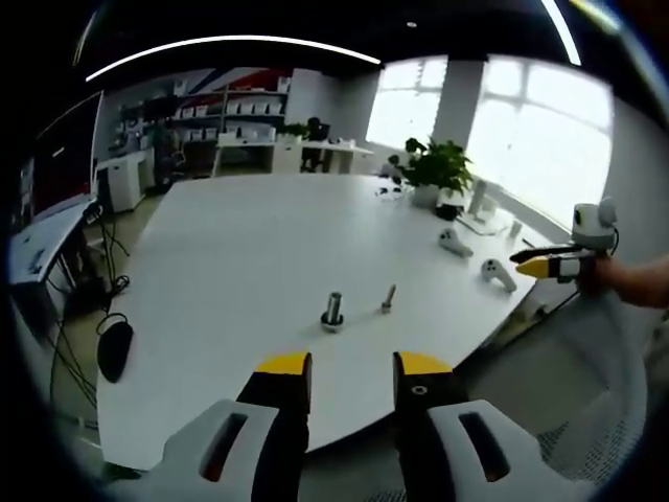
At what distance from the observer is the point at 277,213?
2.226ft

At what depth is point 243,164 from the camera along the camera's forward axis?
448.3 cm

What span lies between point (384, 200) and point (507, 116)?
7.813 feet

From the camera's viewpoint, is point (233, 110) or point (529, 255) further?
point (233, 110)

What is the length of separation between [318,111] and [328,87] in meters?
0.736

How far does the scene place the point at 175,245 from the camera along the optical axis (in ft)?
1.437

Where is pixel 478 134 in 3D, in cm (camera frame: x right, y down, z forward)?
(166.3, -156.7, 219.6)

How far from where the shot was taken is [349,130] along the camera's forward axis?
14.955 feet

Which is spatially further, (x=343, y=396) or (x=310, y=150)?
(x=310, y=150)

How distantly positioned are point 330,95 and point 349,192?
5137 mm

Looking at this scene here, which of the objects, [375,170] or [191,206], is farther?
[375,170]

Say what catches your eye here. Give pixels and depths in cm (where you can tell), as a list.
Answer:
- potted plant [437, 167]: 92.3 cm
- white table [240, 261]: 44.1 cm
- thicker stud [332, 311]: 32.3 cm
- thinner bolt [388, 298]: 39.4 cm
- black mouse [113, 347]

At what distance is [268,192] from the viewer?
0.837m

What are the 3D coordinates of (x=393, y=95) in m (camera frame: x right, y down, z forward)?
(0.831, -3.012, 3.325)

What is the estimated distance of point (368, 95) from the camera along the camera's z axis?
3.839 metres

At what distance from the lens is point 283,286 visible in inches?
16.04

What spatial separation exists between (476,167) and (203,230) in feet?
9.656

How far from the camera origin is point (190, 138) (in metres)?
3.648
